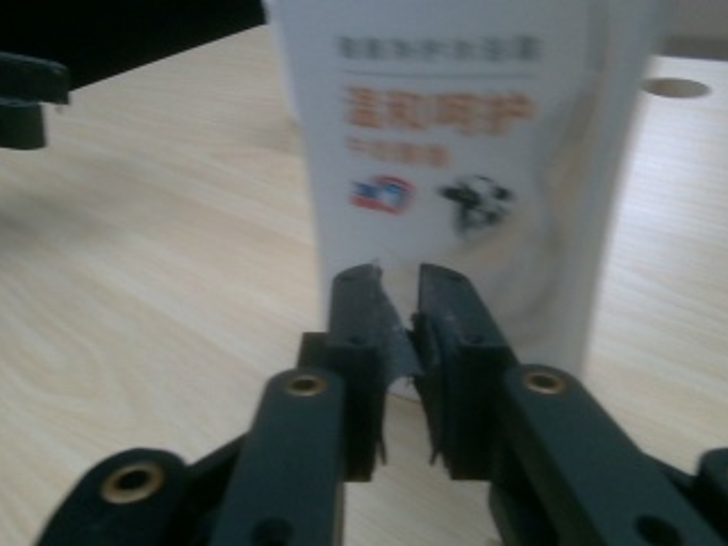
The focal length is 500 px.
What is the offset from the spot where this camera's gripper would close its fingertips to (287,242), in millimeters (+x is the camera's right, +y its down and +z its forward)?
(-51, -24, 176)

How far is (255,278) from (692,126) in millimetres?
334

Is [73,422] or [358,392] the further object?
[73,422]

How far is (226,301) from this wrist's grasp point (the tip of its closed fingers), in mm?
159

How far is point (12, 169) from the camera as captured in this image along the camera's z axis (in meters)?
0.403

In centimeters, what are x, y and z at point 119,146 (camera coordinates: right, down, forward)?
(-21.3, -11.0, 42.5)

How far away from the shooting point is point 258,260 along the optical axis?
0.277m

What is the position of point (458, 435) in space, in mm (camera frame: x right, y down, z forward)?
(15, 26, 80)

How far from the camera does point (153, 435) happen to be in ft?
0.625

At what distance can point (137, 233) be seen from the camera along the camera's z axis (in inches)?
12.26

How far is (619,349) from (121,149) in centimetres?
40.6

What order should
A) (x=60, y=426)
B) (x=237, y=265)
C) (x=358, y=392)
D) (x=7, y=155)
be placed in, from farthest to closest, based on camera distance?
1. (x=7, y=155)
2. (x=237, y=265)
3. (x=60, y=426)
4. (x=358, y=392)

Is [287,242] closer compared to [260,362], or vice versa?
[260,362]

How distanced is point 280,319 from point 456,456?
6.51 inches

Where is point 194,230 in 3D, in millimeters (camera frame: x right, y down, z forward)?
(-107, -26, 309)

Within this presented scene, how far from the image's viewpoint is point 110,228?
0.319 metres

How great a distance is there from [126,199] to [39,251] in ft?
0.225

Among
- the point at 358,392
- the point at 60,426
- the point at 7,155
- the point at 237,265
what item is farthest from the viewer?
the point at 7,155

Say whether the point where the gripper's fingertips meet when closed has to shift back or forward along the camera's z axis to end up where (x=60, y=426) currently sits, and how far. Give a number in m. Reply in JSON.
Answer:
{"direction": "forward", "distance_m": 0.086}

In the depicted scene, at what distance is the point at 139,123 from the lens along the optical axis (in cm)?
46.7

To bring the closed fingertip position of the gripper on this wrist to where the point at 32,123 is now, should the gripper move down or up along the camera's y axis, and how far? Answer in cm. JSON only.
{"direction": "up", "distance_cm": 8.4}

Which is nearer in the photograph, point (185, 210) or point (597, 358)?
point (597, 358)

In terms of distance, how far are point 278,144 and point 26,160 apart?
0.221 metres

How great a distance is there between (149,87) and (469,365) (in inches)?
23.11

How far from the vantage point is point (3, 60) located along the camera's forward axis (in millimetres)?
279

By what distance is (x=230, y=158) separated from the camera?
39.1 centimetres

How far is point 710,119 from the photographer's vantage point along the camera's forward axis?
1.215ft
